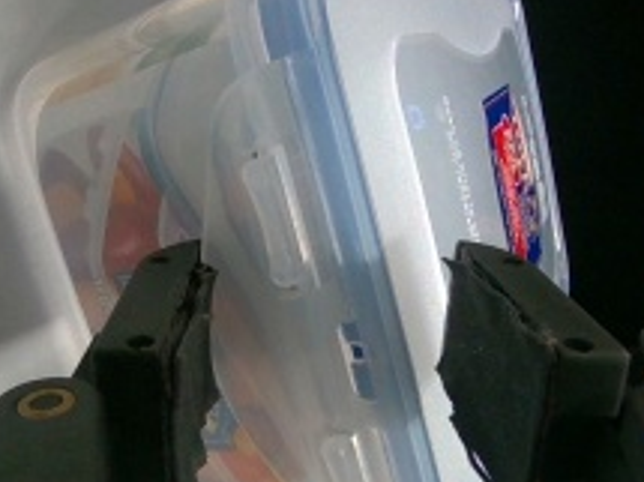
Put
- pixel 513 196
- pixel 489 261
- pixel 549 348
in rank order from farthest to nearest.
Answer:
1. pixel 513 196
2. pixel 489 261
3. pixel 549 348

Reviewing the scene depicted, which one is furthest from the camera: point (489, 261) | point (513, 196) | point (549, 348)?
point (513, 196)

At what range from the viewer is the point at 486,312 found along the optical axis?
8.4 centimetres

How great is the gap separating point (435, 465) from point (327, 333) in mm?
26

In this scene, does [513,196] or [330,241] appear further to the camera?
[513,196]

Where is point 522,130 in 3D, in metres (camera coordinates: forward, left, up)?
(0.185, -0.055, 0.030)

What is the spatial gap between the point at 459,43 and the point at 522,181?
0.055 m

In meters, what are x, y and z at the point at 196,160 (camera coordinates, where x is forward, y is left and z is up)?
(0.088, 0.017, 0.011)

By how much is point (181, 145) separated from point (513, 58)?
4.95 inches

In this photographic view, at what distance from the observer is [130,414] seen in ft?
0.230

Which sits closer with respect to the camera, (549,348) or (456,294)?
(549,348)

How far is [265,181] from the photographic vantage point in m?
0.079

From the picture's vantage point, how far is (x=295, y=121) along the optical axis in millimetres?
76

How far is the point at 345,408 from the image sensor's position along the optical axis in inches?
3.35

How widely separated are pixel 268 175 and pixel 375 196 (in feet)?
0.048

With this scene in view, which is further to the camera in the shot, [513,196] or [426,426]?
[513,196]

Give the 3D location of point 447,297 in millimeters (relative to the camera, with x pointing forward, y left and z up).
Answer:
(103, -19, -9)

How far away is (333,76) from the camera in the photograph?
77 millimetres

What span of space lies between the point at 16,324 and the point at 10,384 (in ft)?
0.036

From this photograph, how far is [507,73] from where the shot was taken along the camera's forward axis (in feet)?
0.579

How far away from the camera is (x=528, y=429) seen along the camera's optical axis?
0.245 ft

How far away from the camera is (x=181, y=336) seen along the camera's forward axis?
3.02 inches

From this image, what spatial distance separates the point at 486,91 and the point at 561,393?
0.317 feet
